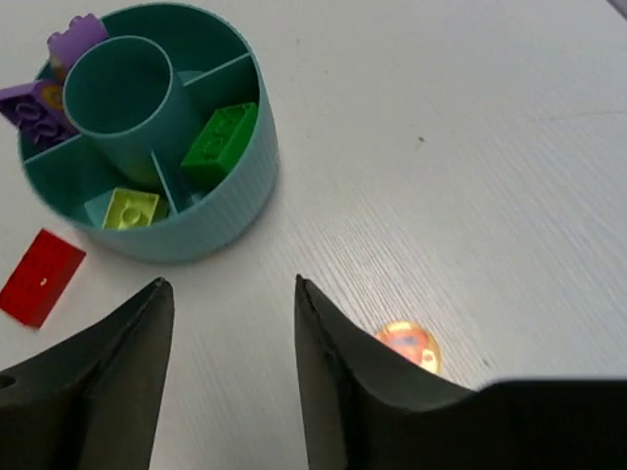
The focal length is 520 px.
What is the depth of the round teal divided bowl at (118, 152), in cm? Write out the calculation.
Actual span ≈ 13.6 cm
Edges: (71, 69), (264, 203)
Span in pixels = √((264 − 71)² + (203 − 69)²) = 235 px
Distance = focal length × actual span / span in pixels = 520 × 13.6 / 235 = 30.1 cm
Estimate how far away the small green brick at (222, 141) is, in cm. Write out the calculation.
Actual span ≈ 5.6 cm
Edges: (194, 183), (248, 104)
Span in pixels = √((248 − 194)² + (183 − 104)²) = 96 px
Distance = focal length × actual span / span in pixels = 520 × 5.6 / 96 = 30.3 cm
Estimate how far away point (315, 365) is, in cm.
11.2
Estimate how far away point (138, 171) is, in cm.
30.1
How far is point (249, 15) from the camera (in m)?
0.42
